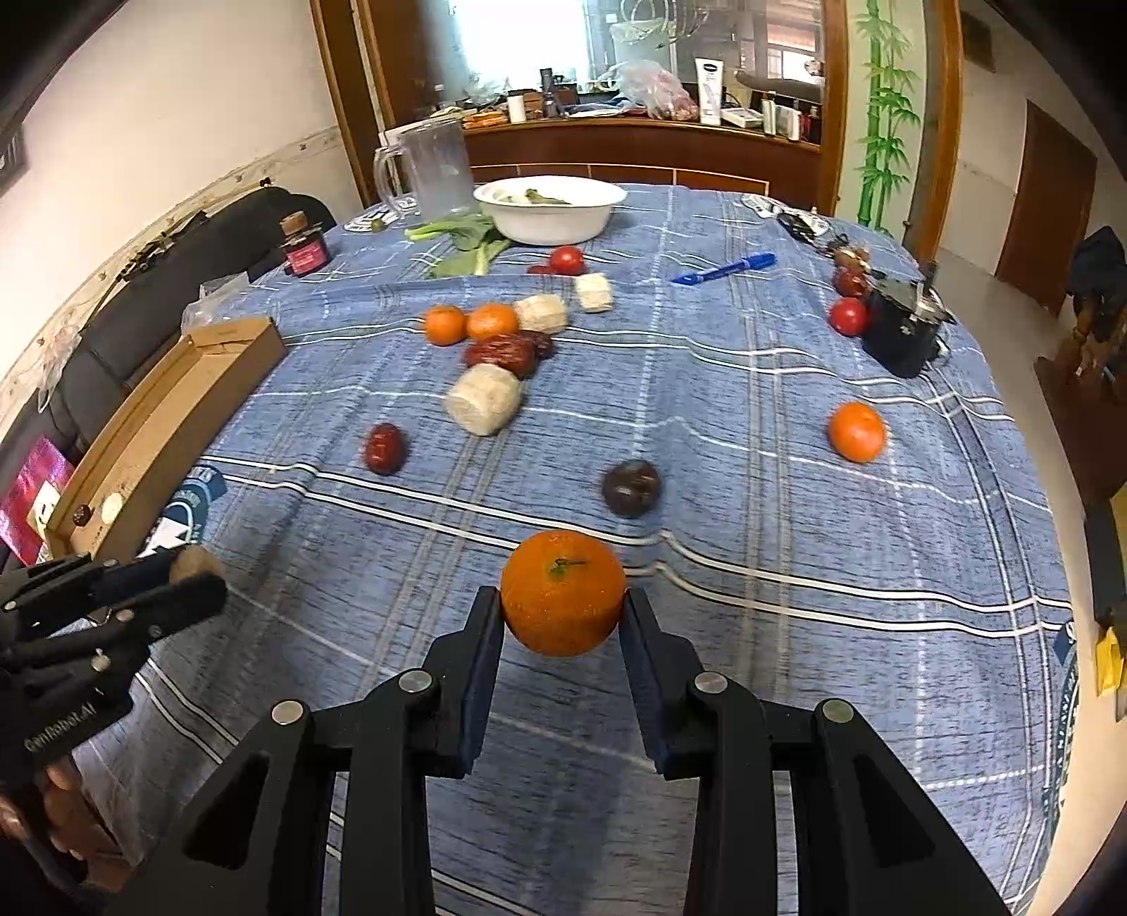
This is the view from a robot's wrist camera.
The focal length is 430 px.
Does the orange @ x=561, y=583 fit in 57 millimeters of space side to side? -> Yes.
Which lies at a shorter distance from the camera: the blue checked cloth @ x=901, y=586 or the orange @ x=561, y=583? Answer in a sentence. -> From the camera's viewpoint, the closer of the blue checked cloth @ x=901, y=586 and the orange @ x=561, y=583 is the orange.
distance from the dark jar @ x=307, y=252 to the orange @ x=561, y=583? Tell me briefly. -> Straight-line distance, the dark jar @ x=307, y=252 to the orange @ x=561, y=583: 58.0 centimeters.
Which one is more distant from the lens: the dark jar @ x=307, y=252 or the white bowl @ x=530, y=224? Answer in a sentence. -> Seen from the camera, of the dark jar @ x=307, y=252 and the white bowl @ x=530, y=224 the further one is the dark jar.
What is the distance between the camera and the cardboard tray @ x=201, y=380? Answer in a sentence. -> Seen from the camera, the cardboard tray @ x=201, y=380 lies at a depth of 34.0 centimeters.
